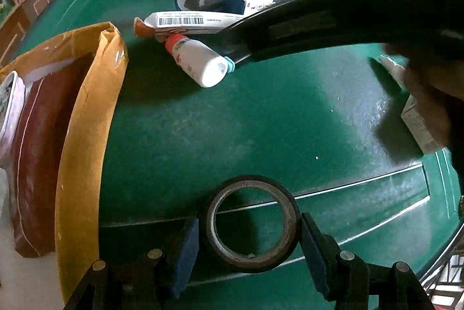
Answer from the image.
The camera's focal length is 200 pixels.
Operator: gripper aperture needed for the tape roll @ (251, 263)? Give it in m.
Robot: 0.054
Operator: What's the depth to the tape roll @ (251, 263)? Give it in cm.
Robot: 9.7
